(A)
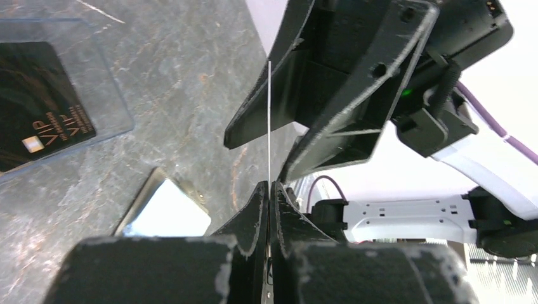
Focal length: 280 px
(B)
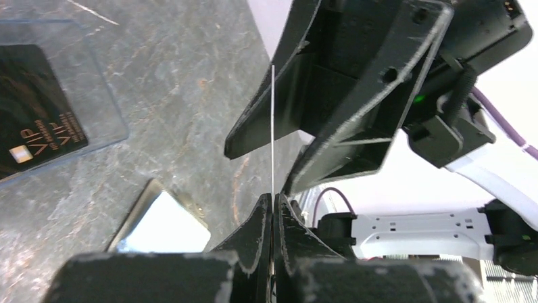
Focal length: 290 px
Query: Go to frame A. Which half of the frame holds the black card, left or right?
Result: left
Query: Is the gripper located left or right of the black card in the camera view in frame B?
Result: right
